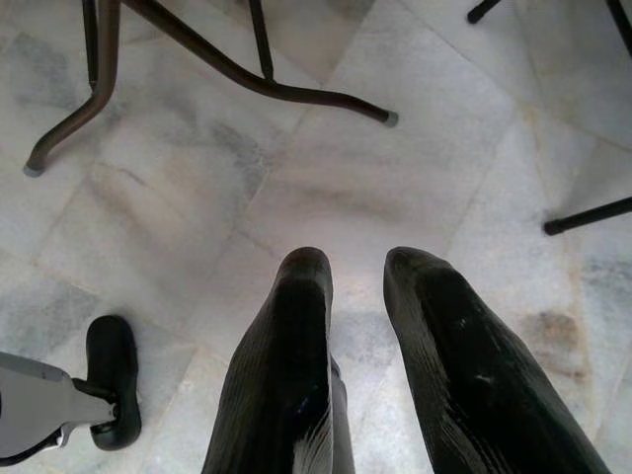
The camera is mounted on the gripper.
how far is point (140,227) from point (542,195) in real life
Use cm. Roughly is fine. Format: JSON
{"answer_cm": 70}
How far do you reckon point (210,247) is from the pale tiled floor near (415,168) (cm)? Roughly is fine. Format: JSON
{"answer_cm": 38}
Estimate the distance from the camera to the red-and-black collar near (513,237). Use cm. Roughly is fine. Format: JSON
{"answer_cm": null}
